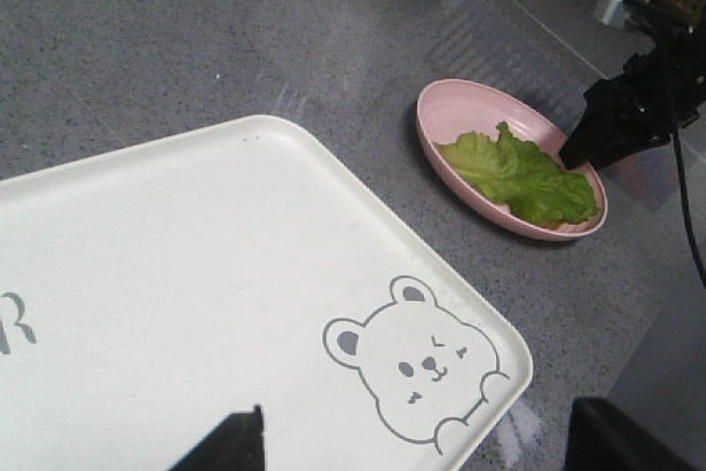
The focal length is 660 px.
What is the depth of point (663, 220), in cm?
69.5
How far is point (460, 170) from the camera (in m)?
0.559
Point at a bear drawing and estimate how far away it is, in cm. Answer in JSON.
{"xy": [423, 363], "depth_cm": 40.7}
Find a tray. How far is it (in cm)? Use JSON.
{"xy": [201, 276], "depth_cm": 37.5}
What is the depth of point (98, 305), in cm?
33.4
